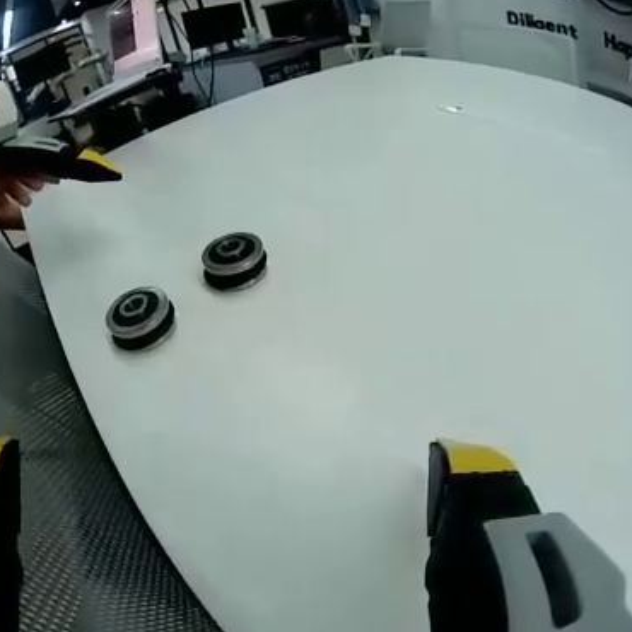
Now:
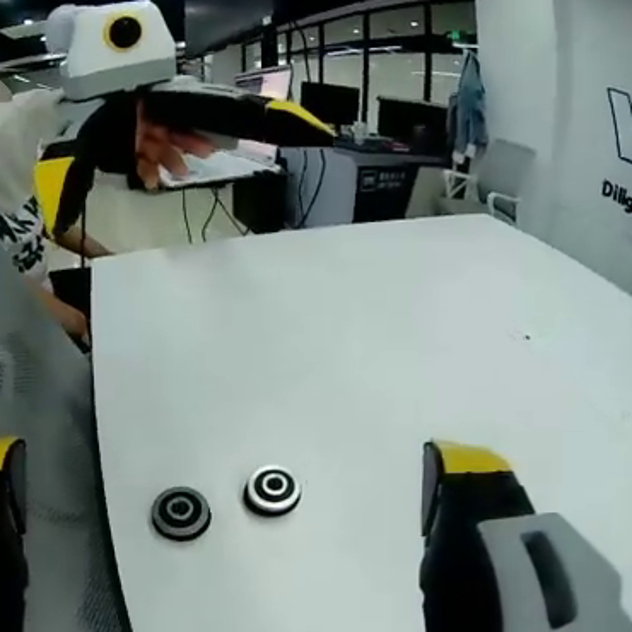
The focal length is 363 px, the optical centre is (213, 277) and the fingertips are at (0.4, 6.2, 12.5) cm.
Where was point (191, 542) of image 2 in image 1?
[155, 344]
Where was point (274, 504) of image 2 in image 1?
[235, 266]
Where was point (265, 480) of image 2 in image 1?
[220, 247]
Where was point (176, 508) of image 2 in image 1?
[130, 306]
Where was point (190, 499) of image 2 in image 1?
[144, 294]
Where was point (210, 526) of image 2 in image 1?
[172, 318]
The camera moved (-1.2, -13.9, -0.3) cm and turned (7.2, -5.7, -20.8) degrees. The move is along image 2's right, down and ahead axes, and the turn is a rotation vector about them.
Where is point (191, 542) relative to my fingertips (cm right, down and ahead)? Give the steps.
Same point in image 1: (155, 344)
Lens distortion: too large to triangulate
Estimated depth ~ 21.7 cm
Right of the camera ~ -1.6 cm
Down from the camera ~ 19.7 cm
From the fingertips = (right, down, depth) - fingertips = (-1.6, 19.7, 21.7) - (0.4, 6.2, 12.5) = (-2.0, 13.5, 9.2) cm
Between the fingers? no
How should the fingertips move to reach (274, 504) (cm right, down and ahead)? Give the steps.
Same point in image 1: (235, 266)
Lens distortion: too large to triangulate
Estimated depth ~ 22.9 cm
Right of the camera ~ 4.5 cm
Down from the camera ~ 16.9 cm
From the fingertips = (right, down, depth) - fingertips = (4.5, 16.9, 22.9) - (0.4, 6.2, 12.5) = (4.1, 10.7, 10.4) cm
Between the fingers? no
